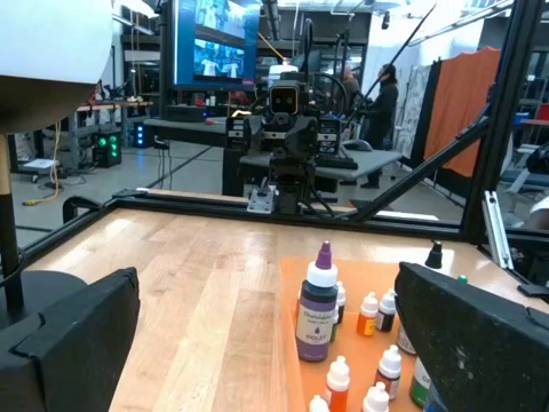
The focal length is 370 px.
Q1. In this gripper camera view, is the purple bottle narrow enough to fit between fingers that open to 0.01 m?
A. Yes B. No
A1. B.

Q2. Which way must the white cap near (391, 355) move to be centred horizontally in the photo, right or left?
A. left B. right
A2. A.

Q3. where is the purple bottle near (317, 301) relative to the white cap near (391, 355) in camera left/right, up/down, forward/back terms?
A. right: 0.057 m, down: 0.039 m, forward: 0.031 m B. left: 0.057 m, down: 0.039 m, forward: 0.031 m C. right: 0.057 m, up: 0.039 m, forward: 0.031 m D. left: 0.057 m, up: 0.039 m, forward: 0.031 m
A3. D.

